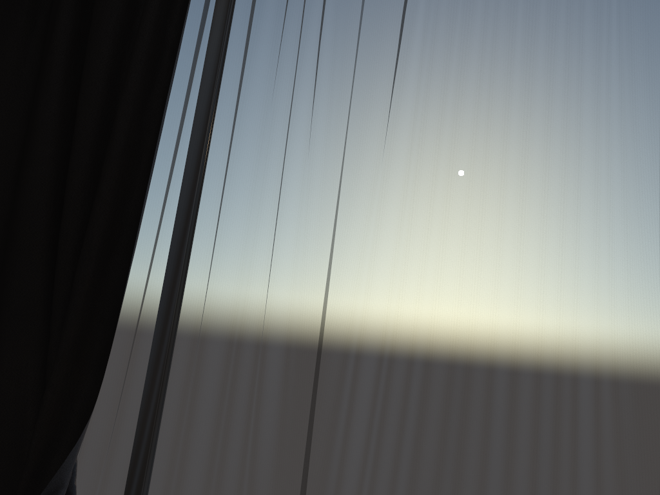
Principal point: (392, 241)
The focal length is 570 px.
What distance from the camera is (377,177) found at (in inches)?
83.1

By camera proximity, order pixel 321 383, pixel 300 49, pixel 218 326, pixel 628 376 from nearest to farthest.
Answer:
pixel 628 376
pixel 321 383
pixel 218 326
pixel 300 49

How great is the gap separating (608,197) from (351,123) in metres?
0.96

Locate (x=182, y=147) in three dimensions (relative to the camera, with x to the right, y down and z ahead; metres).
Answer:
(-0.83, -0.38, 2.25)

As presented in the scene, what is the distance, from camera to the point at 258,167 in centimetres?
223

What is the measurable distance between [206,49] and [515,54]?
1.25 m

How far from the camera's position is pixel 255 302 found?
2074mm

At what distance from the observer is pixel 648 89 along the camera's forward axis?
6.23ft

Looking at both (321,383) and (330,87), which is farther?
(330,87)

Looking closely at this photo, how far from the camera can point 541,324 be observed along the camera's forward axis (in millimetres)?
1852

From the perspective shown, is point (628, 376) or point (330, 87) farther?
point (330, 87)

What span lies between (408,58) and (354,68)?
23cm

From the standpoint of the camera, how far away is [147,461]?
2002 mm

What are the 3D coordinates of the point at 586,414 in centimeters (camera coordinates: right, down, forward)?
(59, 52, 172)

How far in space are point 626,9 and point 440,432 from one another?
1.60m

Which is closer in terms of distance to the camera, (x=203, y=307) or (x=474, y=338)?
(x=474, y=338)

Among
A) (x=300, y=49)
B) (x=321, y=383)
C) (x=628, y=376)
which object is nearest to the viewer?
(x=628, y=376)

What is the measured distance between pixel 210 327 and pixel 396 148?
0.93m

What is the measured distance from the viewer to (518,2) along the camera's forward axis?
6.99 feet

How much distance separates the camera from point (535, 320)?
1853 mm

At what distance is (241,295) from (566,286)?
116cm

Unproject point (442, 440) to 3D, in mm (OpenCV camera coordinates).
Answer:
(161, 640, 1827)

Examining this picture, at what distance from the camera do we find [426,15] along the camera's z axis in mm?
2211
